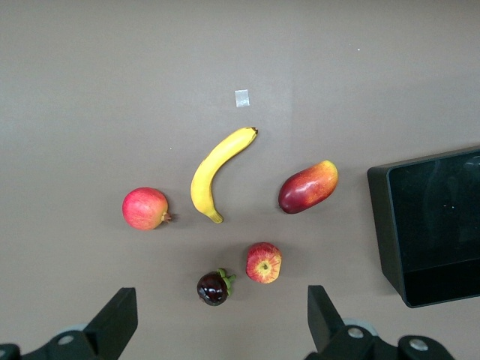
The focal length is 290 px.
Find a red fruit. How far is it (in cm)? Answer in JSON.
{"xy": [307, 187], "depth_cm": 49.5}
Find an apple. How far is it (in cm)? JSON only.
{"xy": [264, 256], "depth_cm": 50.8}
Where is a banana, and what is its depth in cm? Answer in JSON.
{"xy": [241, 138], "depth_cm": 51.2}
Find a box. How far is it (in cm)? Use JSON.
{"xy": [425, 198], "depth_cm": 55.1}
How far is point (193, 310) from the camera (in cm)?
58.5
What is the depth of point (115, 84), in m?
0.534
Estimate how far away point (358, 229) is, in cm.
56.2
